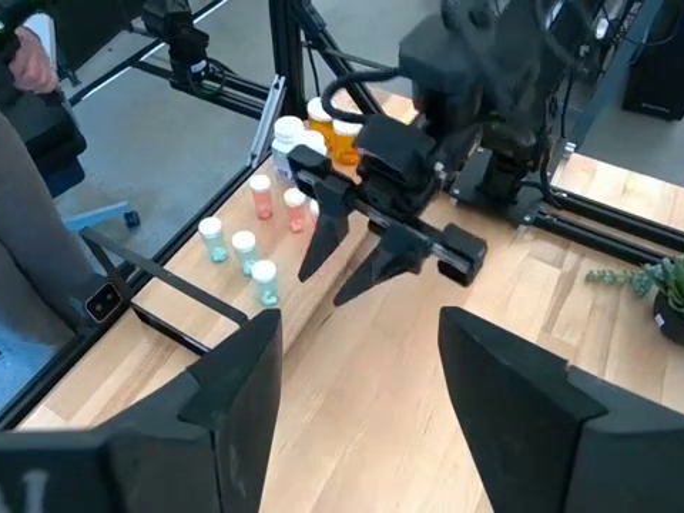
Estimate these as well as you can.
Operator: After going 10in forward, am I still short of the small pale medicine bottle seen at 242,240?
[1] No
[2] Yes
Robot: 2
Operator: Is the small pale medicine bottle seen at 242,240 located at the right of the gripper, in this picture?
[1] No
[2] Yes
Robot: 1
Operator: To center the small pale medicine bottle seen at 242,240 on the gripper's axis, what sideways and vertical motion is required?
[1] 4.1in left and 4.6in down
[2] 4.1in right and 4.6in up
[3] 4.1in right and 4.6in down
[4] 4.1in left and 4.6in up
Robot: 1
